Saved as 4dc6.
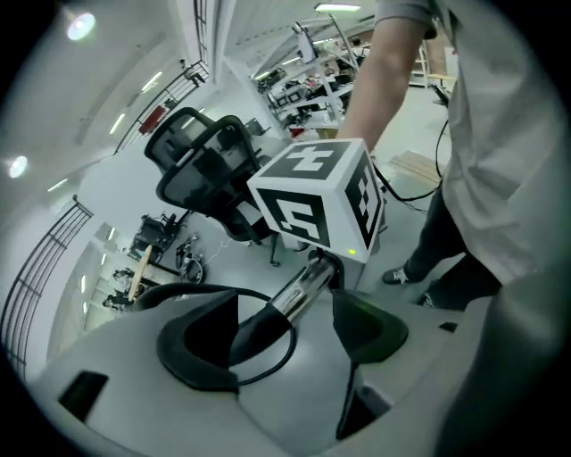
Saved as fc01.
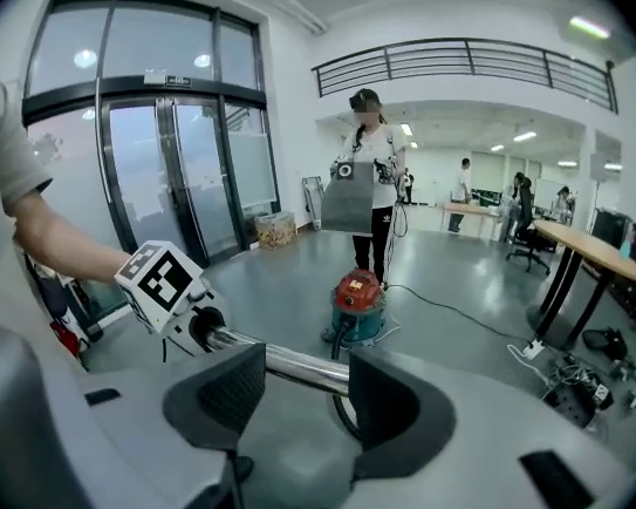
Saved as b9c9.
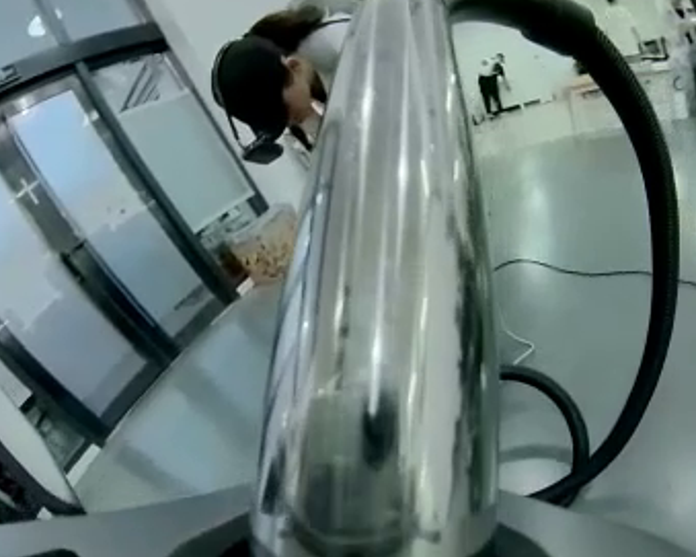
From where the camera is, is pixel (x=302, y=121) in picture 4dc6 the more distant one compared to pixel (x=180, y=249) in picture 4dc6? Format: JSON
{"result": false}

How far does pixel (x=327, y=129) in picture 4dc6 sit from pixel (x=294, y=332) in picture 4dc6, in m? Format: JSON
{"result_m": 2.66}

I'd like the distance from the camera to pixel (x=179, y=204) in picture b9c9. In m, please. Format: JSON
{"result_m": 2.71}

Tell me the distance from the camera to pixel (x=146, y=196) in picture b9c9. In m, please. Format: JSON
{"result_m": 2.47}

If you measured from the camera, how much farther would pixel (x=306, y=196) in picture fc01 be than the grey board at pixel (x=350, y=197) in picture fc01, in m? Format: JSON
{"result_m": 2.71}

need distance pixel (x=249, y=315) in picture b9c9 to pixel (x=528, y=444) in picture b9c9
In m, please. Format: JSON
{"result_m": 2.18}

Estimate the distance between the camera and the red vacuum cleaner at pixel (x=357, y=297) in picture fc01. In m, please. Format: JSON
{"result_m": 0.95}

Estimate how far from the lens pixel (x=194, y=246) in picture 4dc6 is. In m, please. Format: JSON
{"result_m": 2.44}

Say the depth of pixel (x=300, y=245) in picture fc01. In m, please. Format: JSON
{"result_m": 3.03}

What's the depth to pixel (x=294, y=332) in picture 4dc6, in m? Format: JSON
{"result_m": 0.87}

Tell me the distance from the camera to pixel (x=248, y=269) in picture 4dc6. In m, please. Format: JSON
{"result_m": 1.42}

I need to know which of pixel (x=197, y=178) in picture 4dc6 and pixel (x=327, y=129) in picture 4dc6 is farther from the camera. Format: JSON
{"result": "pixel (x=327, y=129) in picture 4dc6"}

